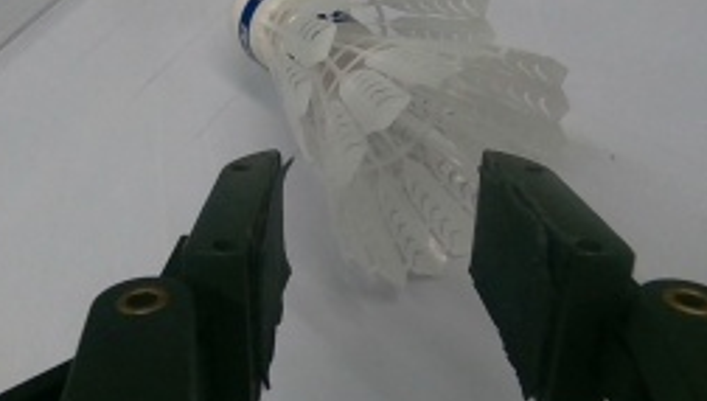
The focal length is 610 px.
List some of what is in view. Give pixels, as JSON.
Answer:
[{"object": "shuttlecock", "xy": [385, 116]}]

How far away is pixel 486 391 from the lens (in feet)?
0.471

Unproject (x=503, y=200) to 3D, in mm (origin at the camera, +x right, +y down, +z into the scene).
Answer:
(23, 0, 96)

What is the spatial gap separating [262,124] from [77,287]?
0.071m

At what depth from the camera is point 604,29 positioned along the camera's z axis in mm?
192

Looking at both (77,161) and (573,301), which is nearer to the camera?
(573,301)

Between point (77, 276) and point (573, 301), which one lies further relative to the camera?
point (77, 276)

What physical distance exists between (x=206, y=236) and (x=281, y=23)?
3.77 inches

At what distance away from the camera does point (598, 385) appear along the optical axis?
0.266 feet

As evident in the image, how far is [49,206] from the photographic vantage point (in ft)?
0.597

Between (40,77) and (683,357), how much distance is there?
211 mm

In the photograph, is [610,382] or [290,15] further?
[290,15]

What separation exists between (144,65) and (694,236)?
0.570 feet

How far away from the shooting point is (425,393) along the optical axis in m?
0.145

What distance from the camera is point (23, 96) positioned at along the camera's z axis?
204 mm

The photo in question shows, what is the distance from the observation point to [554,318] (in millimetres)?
81

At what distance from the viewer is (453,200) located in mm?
167

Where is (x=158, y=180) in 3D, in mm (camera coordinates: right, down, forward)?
(-59, -6, 182)
